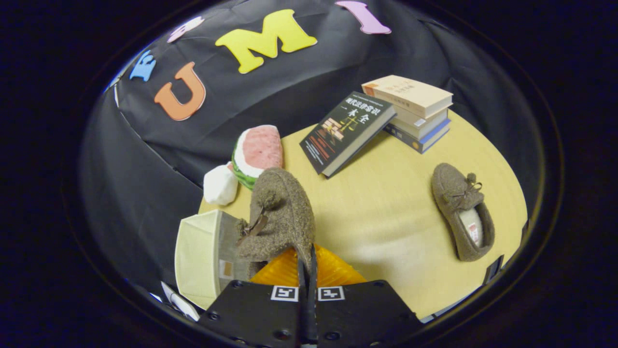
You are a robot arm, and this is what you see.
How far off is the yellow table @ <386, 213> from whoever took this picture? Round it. Approximately 29 cm
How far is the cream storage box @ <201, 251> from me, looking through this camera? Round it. Approximately 31 cm
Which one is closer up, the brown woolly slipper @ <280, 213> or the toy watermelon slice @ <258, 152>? The brown woolly slipper
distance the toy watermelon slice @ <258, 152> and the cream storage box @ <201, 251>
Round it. Approximately 38 cm
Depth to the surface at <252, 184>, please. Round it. Approximately 39 cm
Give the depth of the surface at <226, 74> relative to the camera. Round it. Approximately 44 cm
